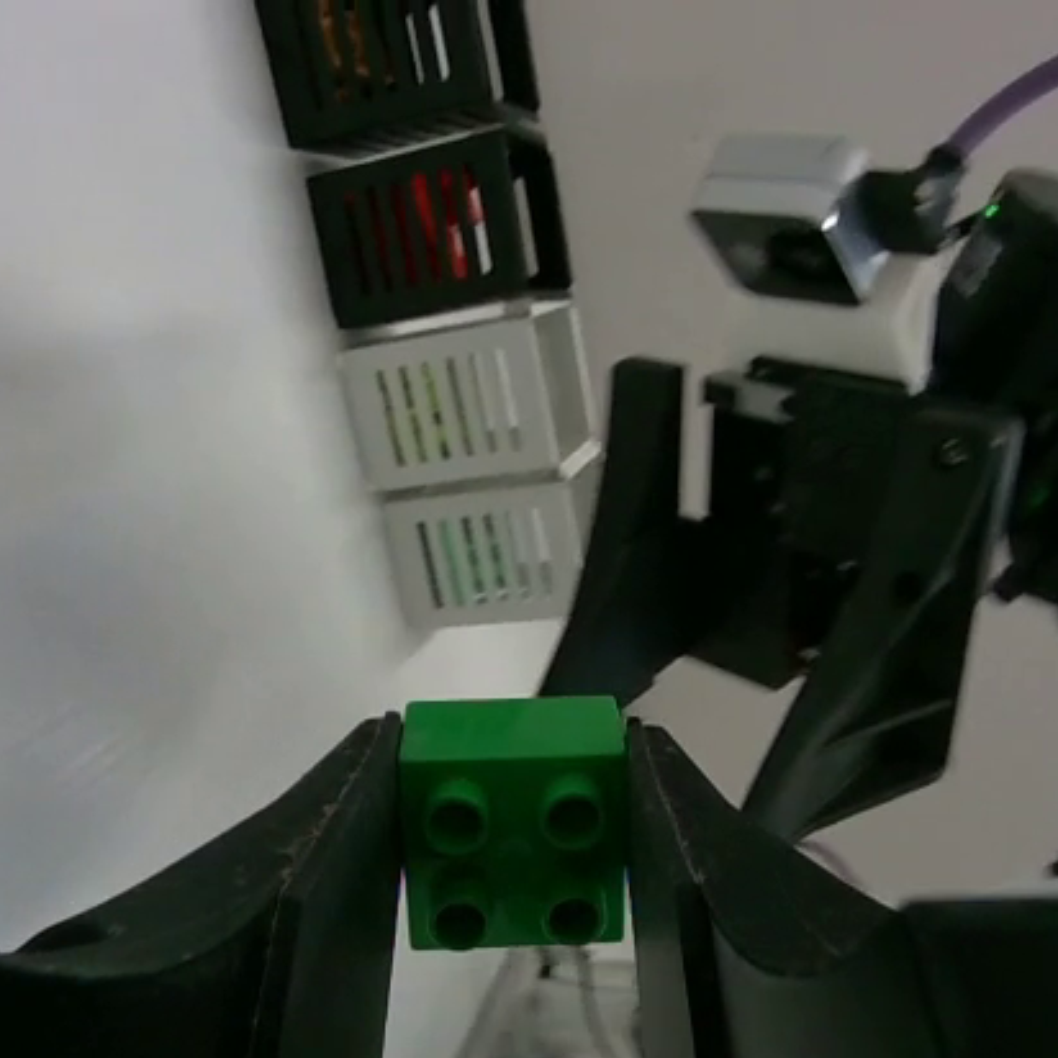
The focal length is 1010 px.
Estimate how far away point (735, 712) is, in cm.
91.0
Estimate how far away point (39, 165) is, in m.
0.337
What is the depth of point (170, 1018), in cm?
5.7
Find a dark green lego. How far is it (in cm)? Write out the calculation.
Position in the image: (512, 784)
Edges: (512, 702), (518, 944)
Size in the image = sqrt((518 - 512)^2 + (944 - 702)^2) = 242 px
True size ≈ 3.4 cm
Distance from the camera = focal length * true size / size in the image = 1010 * 3.4 / 242 = 14.2 cm
